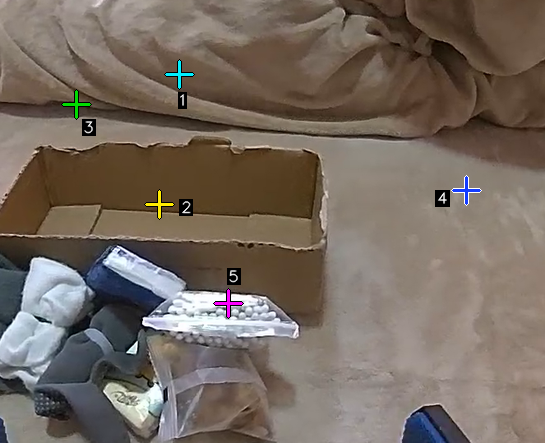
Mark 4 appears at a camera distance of 50.4 centimeters.
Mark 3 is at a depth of 63.8 centimeters.
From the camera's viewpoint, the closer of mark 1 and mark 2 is mark 2.
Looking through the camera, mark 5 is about 30.1 centimeters away.
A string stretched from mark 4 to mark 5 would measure 31.9 centimeters.
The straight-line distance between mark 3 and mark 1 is 17.7 centimeters.
